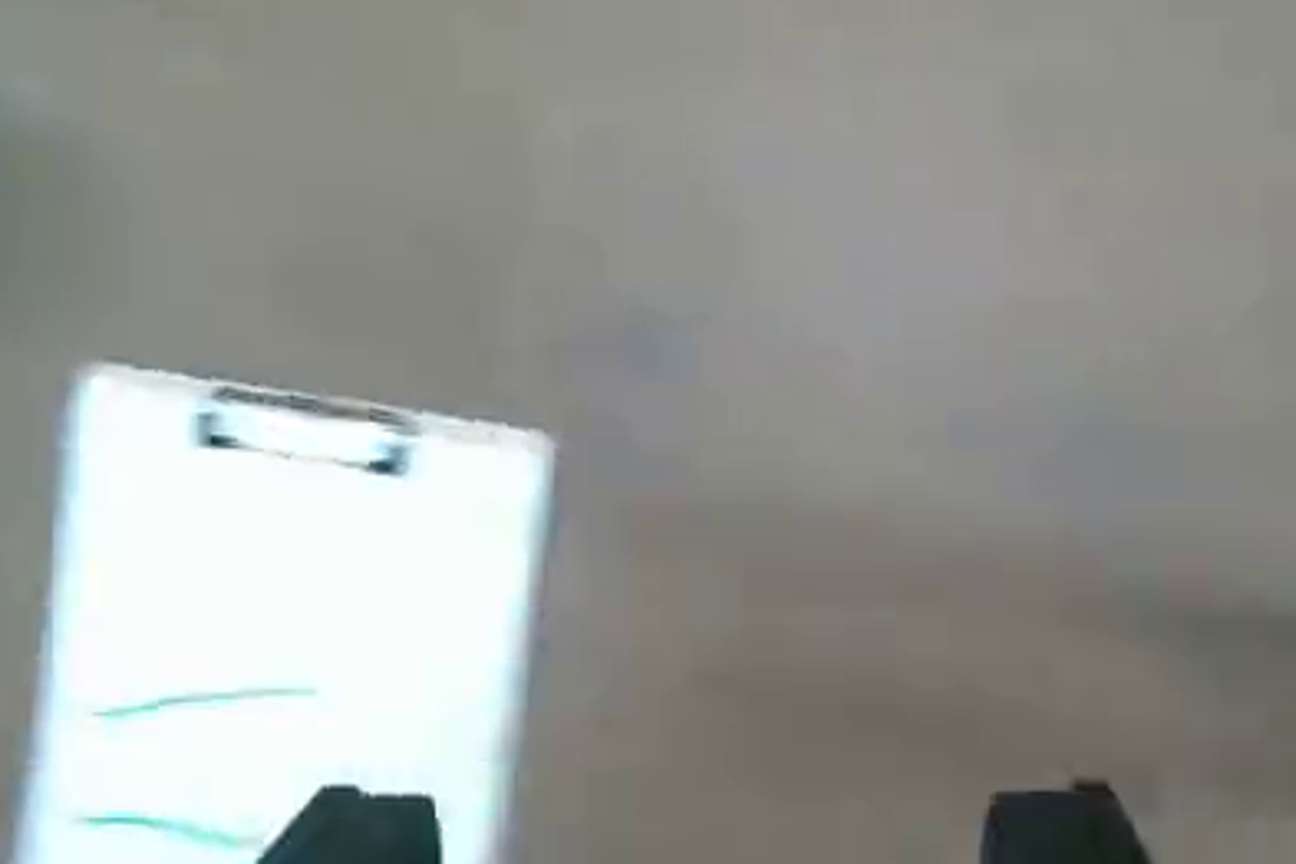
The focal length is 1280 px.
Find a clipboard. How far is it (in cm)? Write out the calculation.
Position in the image: (288, 575)
Opposite edges: (41, 701), (512, 761)
Size in the image = √((512 - 41)² + (761 - 701)²) = 475 px
Real size ≈ 22.5 cm
Distance from the camera = focal length × real size / size in the image = 1280 × 22.5 / 475 = 60.6 cm
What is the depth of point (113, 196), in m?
0.576
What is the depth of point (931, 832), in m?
0.563
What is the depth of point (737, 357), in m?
0.558
